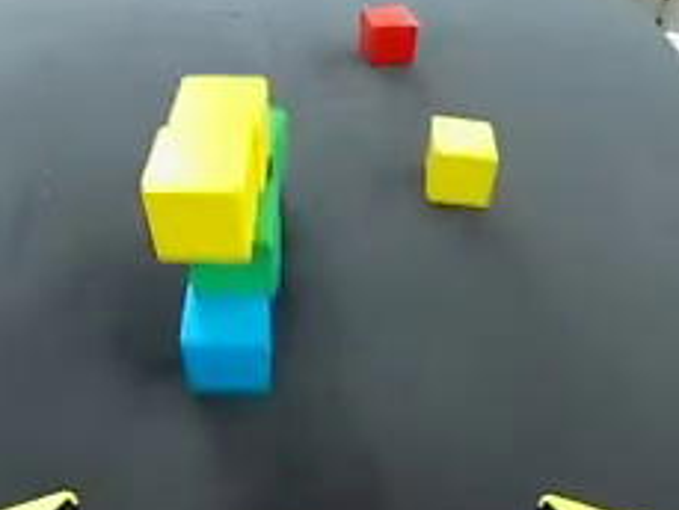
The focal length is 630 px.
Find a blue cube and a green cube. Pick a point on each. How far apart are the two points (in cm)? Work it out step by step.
Blue cube: pixel (226, 336), depth ≈ 21.2 cm
Green cube: pixel (206, 280), depth ≈ 21.8 cm
Difference in the image plane ≈ 2.1 cm
Depth difference = 21.8 - 21.2 = 0.6 cm
Straight-line distance = √(difference in the image plane² + depth difference²) = √(2.1² + 0.6²) = 2.2 cm
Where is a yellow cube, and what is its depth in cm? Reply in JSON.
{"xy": [464, 152], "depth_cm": 28.0}
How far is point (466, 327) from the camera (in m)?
0.252
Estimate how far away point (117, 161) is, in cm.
32.4
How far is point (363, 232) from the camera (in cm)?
28.9
